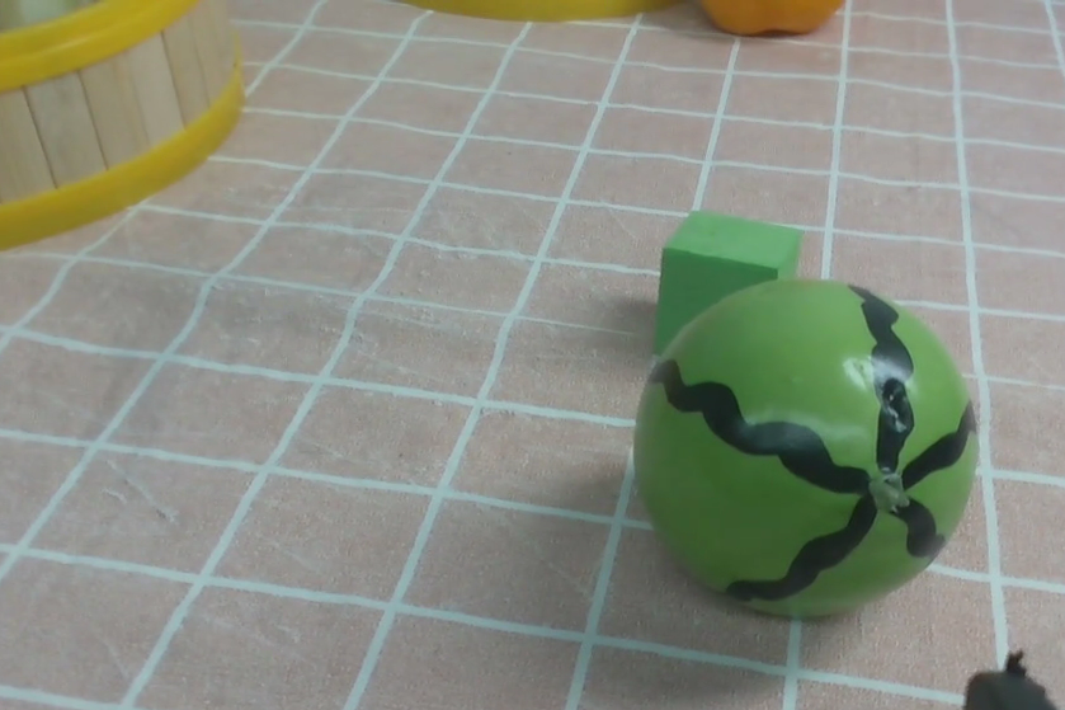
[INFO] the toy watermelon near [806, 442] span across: 2.8 in
